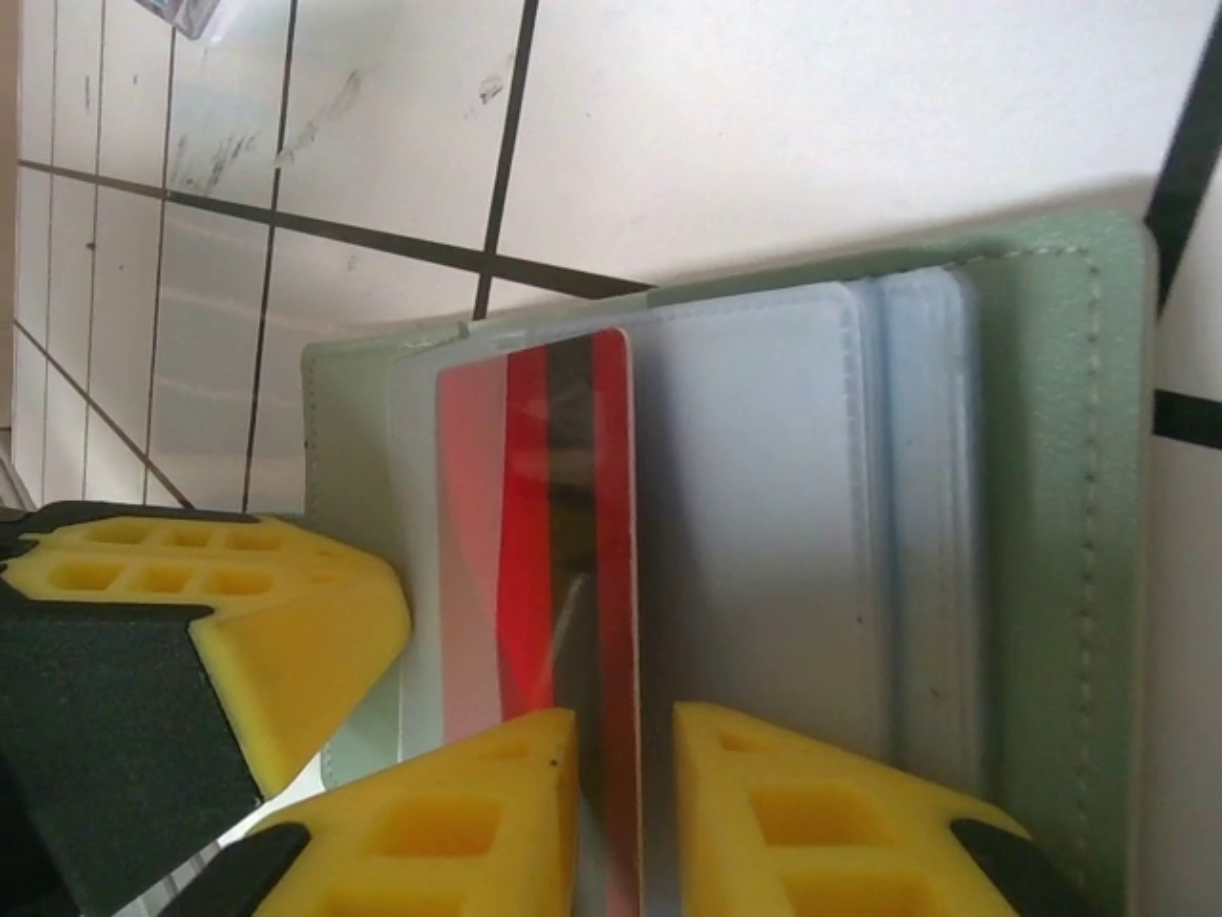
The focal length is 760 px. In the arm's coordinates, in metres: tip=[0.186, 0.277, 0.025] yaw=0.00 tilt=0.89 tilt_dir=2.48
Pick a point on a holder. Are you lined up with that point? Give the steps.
Holder: pixel (1070, 537)
Going straight down, the gripper lands at: (627, 745)
Offset right in the picture ≈ 0.046 m
Offset up in the picture ≈ 0.026 m
Picture right, in the arm's axes = (cos(yaw), sin(yaw)) = (cos(0.00), sin(0.00)) = (1.000, 0.000)
Picture up, in the arm's axes = (-sin(yaw), cos(yaw)) = (0.000, 1.000)
Move = offset right × picture right + offset up × picture up = 0.046 × (1.000, 0.000) + 0.026 × (0.000, 1.000) = (0.046, 0.026) m
Target = tip + move = (0.186, 0.277) + (0.046, 0.026) = (0.232, 0.303) m
Distance to move = √(0.046² + 0.026²) = 0.053 m
Lined up (within 0.02 m)? 0.053 ≥ 0.02, so no
